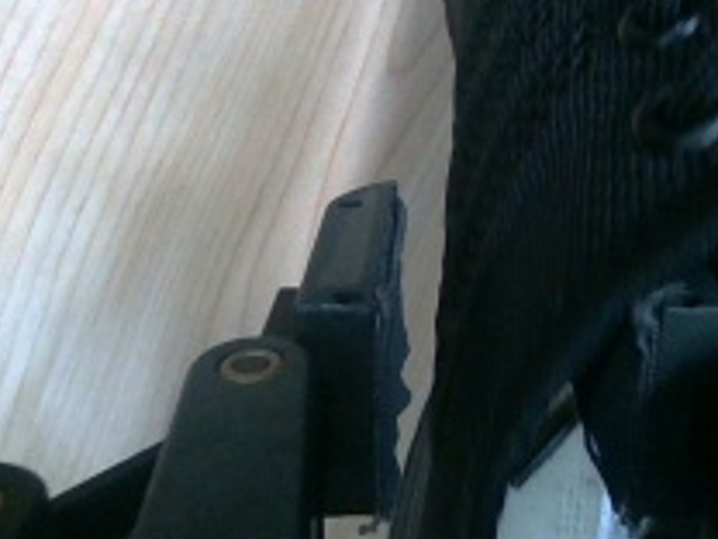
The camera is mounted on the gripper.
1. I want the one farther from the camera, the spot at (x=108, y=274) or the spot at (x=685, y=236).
the spot at (x=108, y=274)
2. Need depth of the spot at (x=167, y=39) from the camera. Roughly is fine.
~19 cm
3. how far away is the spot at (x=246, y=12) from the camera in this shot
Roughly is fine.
~19 cm
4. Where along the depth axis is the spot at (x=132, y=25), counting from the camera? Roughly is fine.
~19 cm
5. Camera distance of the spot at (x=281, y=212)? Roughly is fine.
~18 cm
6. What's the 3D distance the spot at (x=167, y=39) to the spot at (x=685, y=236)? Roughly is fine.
~15 cm
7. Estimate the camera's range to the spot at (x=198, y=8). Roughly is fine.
~19 cm
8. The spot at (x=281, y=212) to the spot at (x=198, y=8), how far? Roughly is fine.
~6 cm
